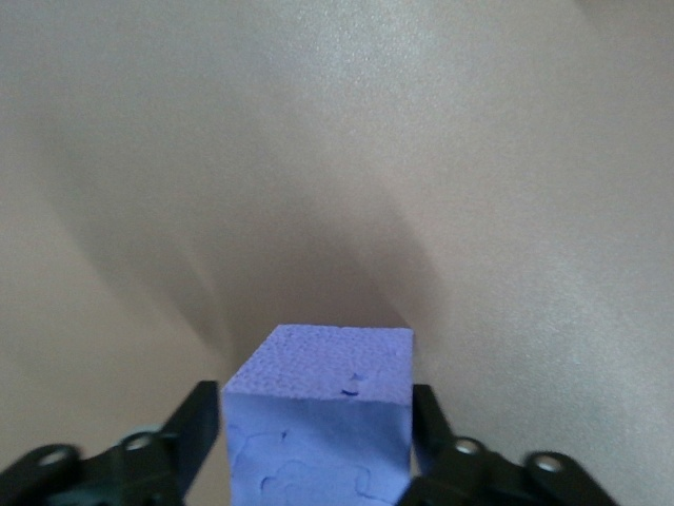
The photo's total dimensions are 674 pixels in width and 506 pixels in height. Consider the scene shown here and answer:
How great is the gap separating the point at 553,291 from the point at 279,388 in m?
0.11

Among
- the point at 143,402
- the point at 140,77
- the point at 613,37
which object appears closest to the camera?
the point at 613,37

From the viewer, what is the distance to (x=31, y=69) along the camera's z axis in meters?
0.18

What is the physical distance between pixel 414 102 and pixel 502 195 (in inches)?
1.96

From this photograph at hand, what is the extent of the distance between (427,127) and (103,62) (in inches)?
5.56

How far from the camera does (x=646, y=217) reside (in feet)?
0.50

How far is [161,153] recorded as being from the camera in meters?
0.18

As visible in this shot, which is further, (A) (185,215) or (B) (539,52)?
(A) (185,215)

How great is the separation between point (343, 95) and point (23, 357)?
20.8 centimetres

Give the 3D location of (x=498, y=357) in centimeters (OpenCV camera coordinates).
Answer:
(6.6, 4.2, 17.0)

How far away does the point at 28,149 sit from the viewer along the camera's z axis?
0.19 meters

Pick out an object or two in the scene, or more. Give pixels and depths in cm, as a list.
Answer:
- purple foam cube [316, 422]: 12.1 cm

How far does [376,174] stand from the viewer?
165 millimetres

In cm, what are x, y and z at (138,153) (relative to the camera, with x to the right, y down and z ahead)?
(-8.9, -4.6, 18.0)

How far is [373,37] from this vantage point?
6.15 inches

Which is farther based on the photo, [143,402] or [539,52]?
[143,402]

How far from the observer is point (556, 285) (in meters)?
0.16

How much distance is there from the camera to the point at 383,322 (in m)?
0.17
